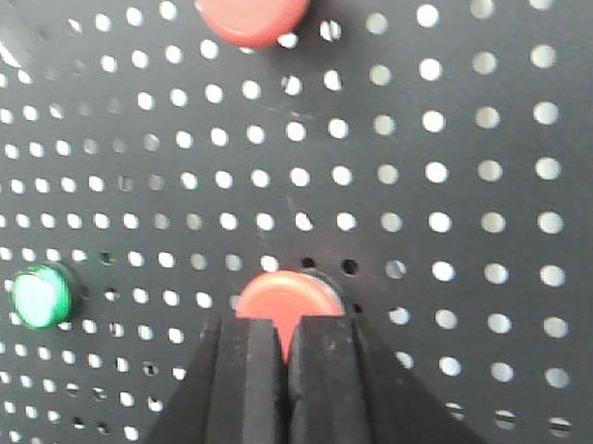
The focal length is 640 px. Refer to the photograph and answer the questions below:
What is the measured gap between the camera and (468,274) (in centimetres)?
20.2

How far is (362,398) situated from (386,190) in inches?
4.97

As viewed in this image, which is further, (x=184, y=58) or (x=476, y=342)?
(x=184, y=58)

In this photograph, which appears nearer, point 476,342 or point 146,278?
point 476,342

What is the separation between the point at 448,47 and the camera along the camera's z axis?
7.46 inches

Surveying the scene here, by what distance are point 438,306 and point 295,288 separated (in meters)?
0.050

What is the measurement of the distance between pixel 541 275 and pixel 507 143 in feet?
0.133

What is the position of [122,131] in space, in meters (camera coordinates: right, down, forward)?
(-0.069, -0.036, 0.252)

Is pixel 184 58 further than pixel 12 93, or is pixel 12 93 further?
pixel 12 93

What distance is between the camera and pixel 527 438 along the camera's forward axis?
0.204 meters

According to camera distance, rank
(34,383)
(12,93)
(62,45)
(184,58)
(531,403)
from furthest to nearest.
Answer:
(34,383), (12,93), (62,45), (184,58), (531,403)

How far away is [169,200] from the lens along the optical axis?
24.7 centimetres

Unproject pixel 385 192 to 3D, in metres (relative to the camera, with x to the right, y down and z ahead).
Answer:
(0.029, -0.009, 0.207)

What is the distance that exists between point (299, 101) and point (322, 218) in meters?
0.041

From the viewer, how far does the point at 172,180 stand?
245 mm

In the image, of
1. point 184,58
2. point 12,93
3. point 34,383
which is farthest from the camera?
point 34,383

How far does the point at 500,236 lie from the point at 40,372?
22.2 cm

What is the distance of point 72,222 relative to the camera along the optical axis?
0.276 metres

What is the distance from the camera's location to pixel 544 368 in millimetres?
198

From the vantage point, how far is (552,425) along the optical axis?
0.659 feet

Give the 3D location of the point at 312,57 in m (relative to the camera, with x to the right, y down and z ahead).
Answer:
(0.005, -0.053, 0.205)

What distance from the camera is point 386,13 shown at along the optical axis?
0.193m
